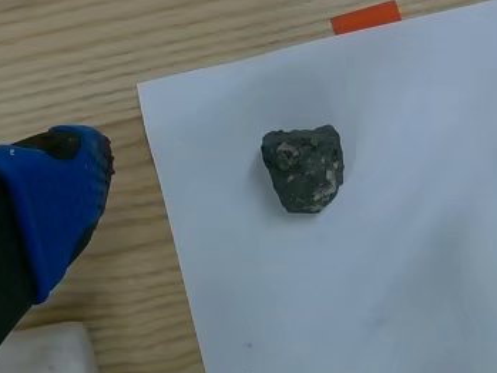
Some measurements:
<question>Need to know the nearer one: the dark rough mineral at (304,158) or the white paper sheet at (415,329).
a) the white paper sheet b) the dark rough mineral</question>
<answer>b) the dark rough mineral</answer>
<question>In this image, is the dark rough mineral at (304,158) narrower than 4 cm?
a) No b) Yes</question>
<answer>b) Yes</answer>
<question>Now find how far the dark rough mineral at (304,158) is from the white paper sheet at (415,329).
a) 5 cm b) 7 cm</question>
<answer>b) 7 cm</answer>
